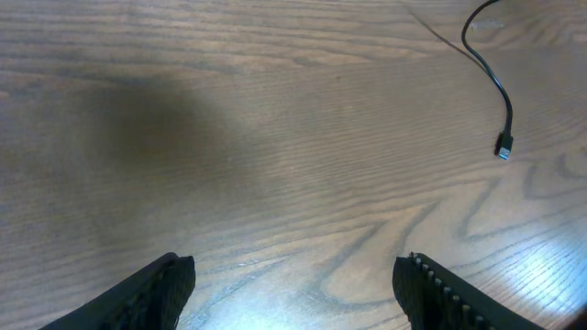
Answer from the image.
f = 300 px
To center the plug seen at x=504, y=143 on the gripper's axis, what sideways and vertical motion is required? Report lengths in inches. In the end effector's frame, pointing the fingers straight at the plug seen at x=504, y=143 calls for a shift of 11.1 inches right and 3.0 inches down.
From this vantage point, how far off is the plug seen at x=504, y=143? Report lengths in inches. The distance between the lens and the plug seen at x=504, y=143 is 15.8 inches.
